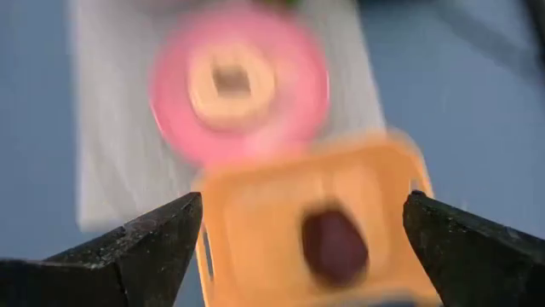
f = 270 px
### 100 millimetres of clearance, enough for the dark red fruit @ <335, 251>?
yes

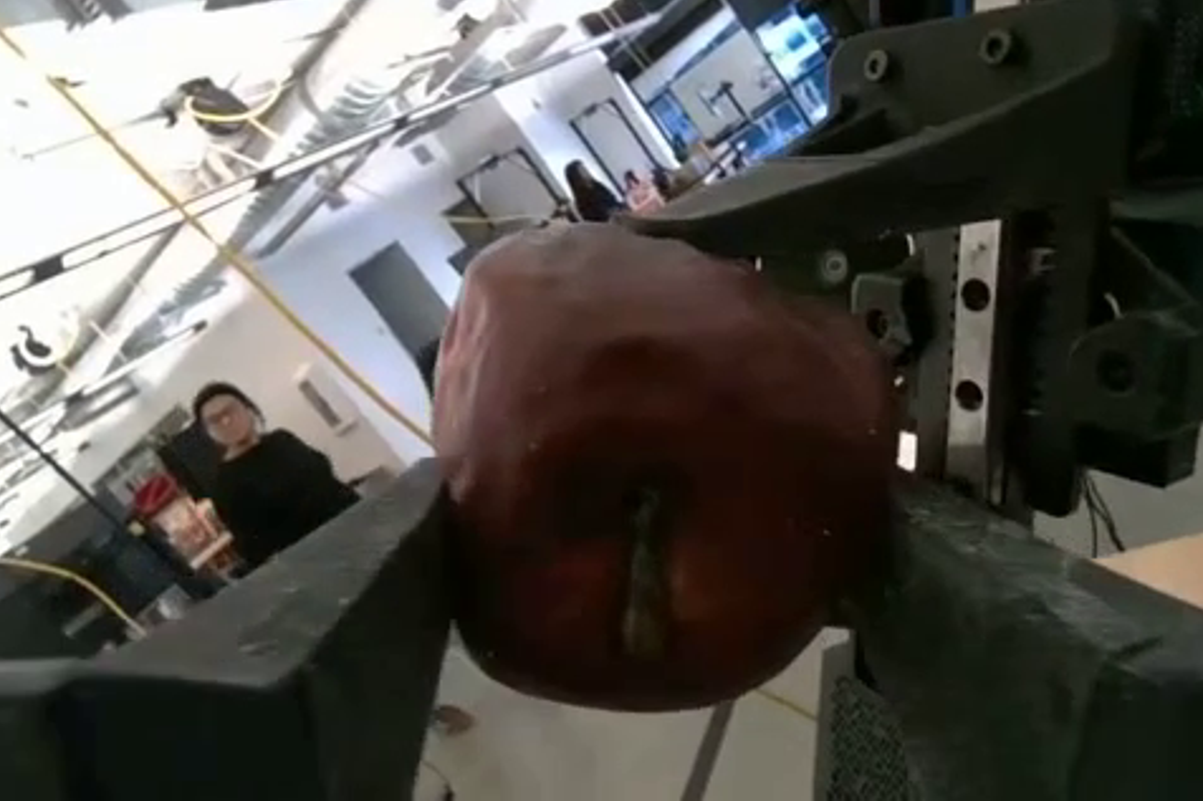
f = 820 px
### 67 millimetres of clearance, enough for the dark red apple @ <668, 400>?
yes

